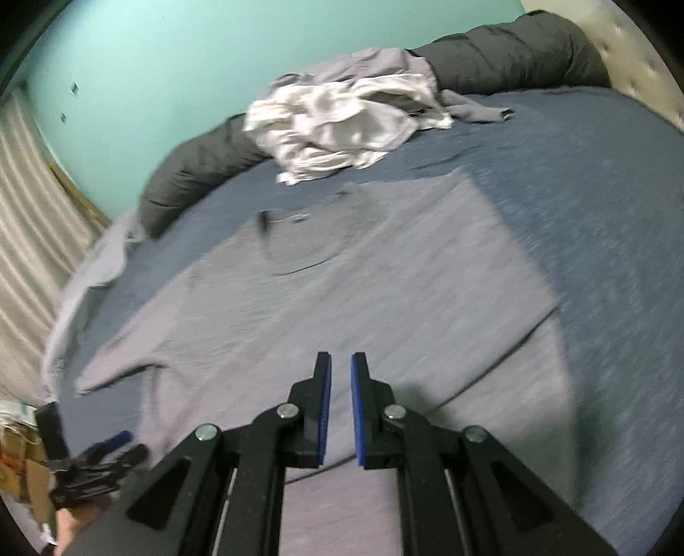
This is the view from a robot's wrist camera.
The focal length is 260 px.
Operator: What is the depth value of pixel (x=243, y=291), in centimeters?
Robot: It's roughly 30.4 centimeters from the lens.
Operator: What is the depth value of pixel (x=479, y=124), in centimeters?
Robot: It's roughly 35.4 centimeters from the lens.
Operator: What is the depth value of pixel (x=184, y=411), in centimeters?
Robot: It's roughly 22.2 centimeters from the lens.
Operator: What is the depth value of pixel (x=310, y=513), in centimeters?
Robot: It's roughly 12.6 centimeters from the lens.
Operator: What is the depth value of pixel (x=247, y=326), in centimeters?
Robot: It's roughly 25.9 centimeters from the lens.
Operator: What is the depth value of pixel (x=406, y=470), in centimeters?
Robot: It's roughly 5.3 centimeters from the lens.
